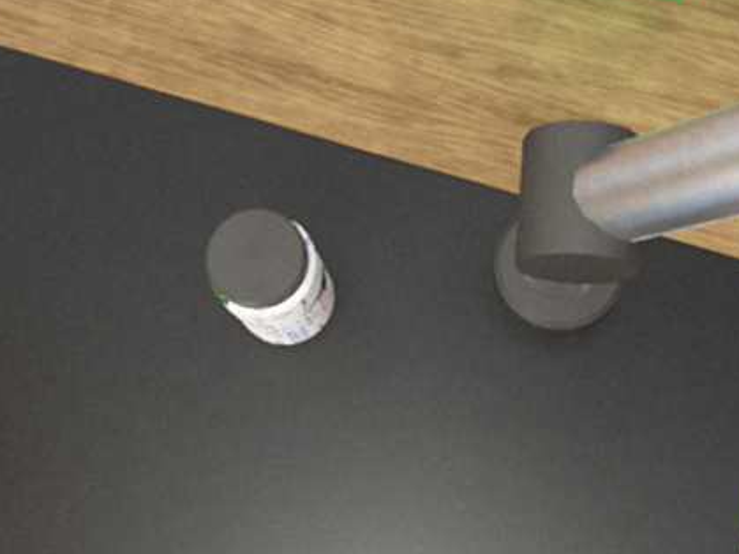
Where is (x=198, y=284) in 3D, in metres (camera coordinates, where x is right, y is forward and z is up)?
(-0.115, 0.752, -0.006)

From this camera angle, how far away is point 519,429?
0.71 metres

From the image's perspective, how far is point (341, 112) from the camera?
1.52m

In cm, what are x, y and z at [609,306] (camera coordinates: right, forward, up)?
(15.5, 69.1, -1.9)

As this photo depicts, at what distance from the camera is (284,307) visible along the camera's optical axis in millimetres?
643

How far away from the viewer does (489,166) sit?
1483mm

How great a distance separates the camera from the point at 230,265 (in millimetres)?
632

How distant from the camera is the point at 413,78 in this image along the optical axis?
152.3cm

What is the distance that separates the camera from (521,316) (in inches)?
27.45

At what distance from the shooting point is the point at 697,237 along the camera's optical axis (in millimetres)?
1434

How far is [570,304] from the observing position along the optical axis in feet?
2.27
